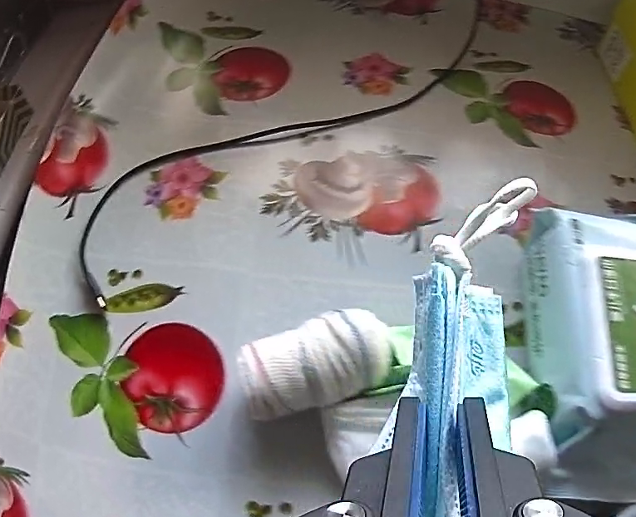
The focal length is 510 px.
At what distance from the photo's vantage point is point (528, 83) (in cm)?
41.0

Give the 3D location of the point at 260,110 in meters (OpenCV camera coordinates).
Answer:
(-0.048, -0.116, 0.392)

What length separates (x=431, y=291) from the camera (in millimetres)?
128

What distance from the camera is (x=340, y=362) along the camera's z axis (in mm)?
254

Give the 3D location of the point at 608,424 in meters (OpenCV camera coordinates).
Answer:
(0.141, 0.083, 0.214)

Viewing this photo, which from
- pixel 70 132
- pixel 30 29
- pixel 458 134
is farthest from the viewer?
pixel 30 29

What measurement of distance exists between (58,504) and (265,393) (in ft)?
0.522

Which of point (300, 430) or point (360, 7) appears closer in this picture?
point (300, 430)

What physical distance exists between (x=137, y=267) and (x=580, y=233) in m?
0.279

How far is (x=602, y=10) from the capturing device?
1.427ft

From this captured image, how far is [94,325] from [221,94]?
20.6 cm

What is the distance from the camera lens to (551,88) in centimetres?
40.8

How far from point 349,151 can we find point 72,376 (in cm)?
24.6

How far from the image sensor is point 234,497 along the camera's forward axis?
0.854ft

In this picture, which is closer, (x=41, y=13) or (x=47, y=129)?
(x=47, y=129)

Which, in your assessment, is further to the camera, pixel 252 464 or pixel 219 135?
pixel 219 135

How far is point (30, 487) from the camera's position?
262 millimetres

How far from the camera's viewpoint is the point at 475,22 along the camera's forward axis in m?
0.452

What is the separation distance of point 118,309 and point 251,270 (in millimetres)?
92

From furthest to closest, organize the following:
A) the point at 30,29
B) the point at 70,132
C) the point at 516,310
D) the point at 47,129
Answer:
the point at 30,29 > the point at 47,129 > the point at 70,132 > the point at 516,310

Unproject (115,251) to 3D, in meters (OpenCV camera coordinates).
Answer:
(-0.141, -0.006, 0.334)

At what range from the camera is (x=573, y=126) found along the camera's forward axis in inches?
15.17

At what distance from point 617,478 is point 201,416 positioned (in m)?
0.237
